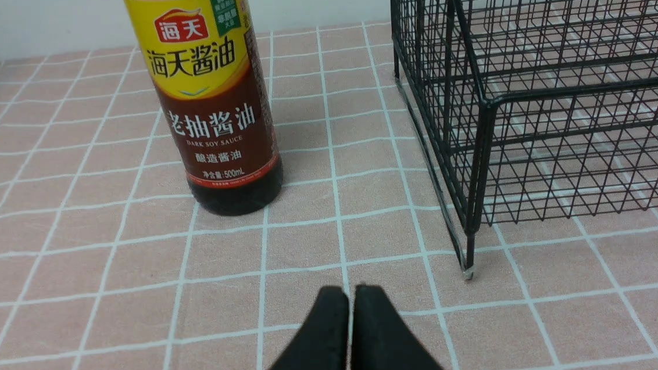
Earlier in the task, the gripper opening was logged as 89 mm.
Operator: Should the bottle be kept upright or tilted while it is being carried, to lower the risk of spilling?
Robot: Upright
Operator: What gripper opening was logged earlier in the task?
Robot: 89 mm
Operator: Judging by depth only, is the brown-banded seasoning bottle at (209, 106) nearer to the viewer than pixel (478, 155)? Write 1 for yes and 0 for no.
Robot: 0
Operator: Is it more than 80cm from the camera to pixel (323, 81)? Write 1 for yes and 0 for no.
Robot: 0
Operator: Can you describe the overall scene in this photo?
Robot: A bottle of dark soy sauce stands on a tiled surface at the left, with its top out of view. A black wire mesh basket or rack sits at the right, partly cut off by the frame. Dark gripper fingers reach in from the bottom edge.
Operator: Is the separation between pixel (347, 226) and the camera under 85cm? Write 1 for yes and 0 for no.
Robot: 1
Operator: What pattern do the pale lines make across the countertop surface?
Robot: A grid of tiles
